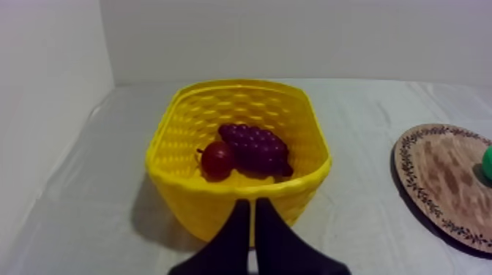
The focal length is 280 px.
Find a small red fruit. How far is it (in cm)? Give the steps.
Position in the image: (218, 159)
Endpoints: (208, 146), (226, 178)
Apparent span = √((226 - 208)² + (178 - 146)²) = 37 px
Physical span ≈ 5.1 cm
Depth = focal length × physical span / apparent span = 280 × 5.1 / 37 = 38.6 cm
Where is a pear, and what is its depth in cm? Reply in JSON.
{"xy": [487, 164], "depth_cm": 34.9}
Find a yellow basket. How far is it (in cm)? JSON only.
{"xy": [184, 146], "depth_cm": 39.3}
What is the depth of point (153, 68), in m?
0.70
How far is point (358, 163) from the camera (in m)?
0.42
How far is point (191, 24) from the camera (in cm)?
63.4
